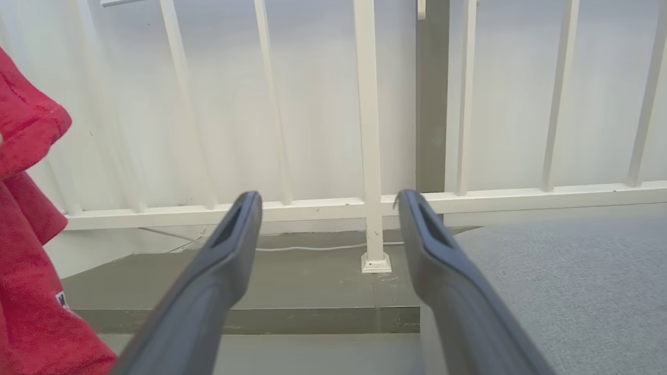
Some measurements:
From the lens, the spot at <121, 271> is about 37.7in away.
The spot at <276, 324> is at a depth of 31.0in.
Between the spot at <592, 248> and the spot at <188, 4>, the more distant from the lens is the spot at <188, 4>.
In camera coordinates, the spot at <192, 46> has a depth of 36.4in.
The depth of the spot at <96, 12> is 33.9in.
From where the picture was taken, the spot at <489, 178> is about 40.6in away.
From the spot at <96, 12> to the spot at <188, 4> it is 9.8in.
